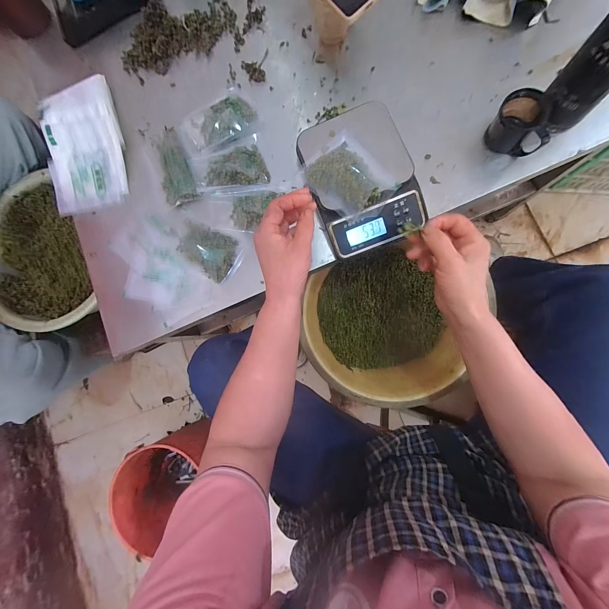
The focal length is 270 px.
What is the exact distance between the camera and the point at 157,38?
53.6cm

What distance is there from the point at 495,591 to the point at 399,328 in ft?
1.57

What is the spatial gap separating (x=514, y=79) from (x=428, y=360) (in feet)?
1.74

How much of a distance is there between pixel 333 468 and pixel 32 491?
127.9 cm

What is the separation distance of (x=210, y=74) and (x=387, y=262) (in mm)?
528

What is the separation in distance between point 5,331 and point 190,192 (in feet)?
1.87

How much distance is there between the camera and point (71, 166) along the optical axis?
0.54 metres

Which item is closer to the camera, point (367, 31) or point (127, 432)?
point (367, 31)

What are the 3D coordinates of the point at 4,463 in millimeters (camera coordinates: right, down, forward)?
(-1038, 551, 932)

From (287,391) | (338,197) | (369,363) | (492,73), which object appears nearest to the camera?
(287,391)

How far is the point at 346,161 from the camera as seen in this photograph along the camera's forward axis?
375 mm

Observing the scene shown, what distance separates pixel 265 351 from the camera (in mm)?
326

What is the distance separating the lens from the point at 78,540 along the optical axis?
101.8 cm

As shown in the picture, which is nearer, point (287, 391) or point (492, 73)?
point (287, 391)

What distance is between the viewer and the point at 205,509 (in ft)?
0.83

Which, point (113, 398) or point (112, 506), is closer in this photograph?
point (112, 506)

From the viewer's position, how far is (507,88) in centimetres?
43.9

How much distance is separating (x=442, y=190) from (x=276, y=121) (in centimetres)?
32.1

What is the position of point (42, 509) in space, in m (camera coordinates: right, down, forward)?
(-0.981, 0.767, 1.010)

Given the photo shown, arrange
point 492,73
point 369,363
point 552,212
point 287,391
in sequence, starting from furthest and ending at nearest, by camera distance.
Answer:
point 552,212 > point 369,363 > point 492,73 > point 287,391

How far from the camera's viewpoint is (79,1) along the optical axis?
21.91 inches

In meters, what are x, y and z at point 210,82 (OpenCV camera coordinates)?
(-0.185, -0.435, 0.527)

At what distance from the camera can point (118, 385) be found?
3.273 ft
